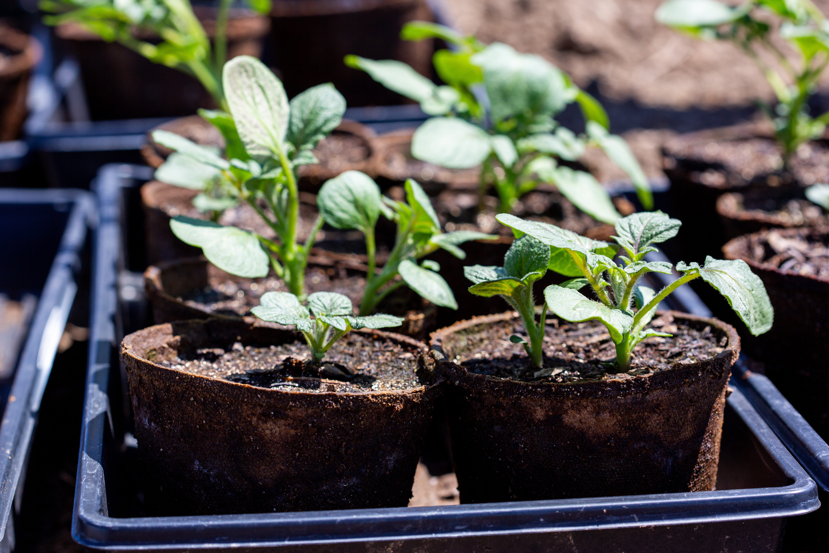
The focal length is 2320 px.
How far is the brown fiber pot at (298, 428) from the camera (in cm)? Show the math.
Opposite edges: (130, 400), (438, 390)
Actual size ≈ 12.1 cm
Size in pixels = √((438 − 130)² + (400 − 390)²) = 308 px
Distance = focal length × actual size ÷ size in pixels = 2320 × 12.1 ÷ 308 = 91.1 cm
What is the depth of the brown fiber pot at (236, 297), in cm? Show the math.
Opposite edges: (145, 288), (437, 307)
Actual size ≈ 13.2 cm
Size in pixels = √((437 − 145)² + (307 − 288)²) = 293 px
Distance = focal length × actual size ÷ size in pixels = 2320 × 13.2 ÷ 293 = 104.5 cm
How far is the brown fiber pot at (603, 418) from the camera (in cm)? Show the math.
Opposite edges: (434, 354), (739, 339)
Actual size ≈ 12.1 cm
Size in pixels = √((739 − 434)² + (354 − 339)²) = 305 px
Distance = focal length × actual size ÷ size in pixels = 2320 × 12.1 ÷ 305 = 92.0 cm
